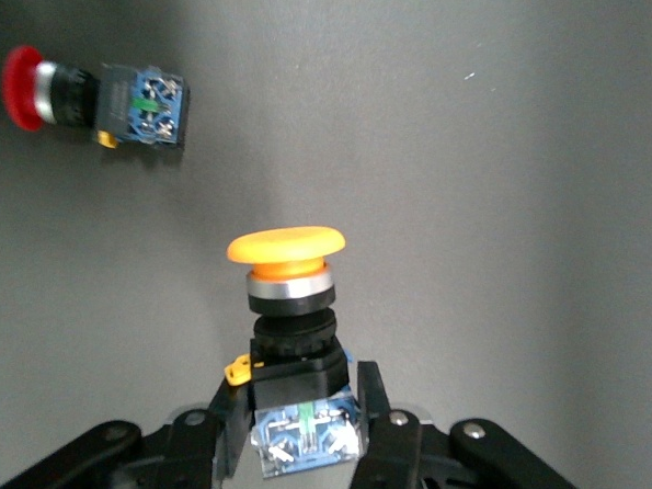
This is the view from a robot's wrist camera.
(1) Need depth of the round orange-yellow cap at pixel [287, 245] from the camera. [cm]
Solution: 13.1
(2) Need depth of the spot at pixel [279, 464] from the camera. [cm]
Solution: 13.8
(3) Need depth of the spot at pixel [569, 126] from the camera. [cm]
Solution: 27.6
